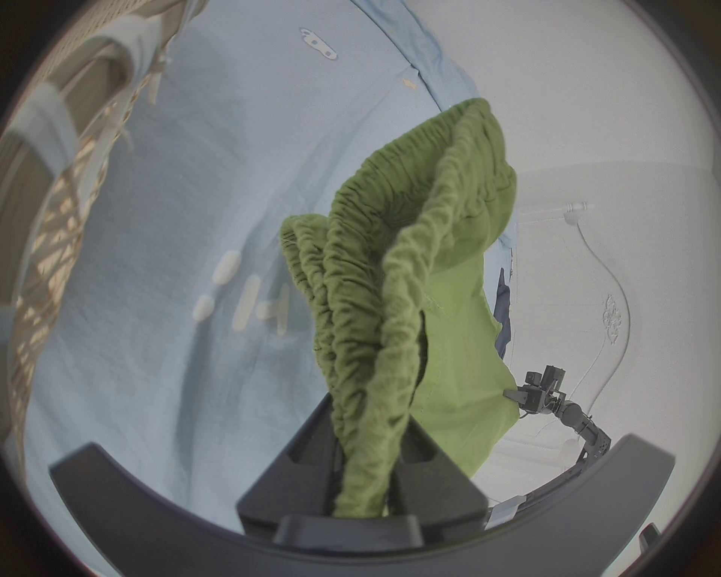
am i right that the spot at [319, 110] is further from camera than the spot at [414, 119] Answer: No
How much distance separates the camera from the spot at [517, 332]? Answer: 81.6 cm
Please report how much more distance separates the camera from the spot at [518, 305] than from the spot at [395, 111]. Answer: 67.8 cm
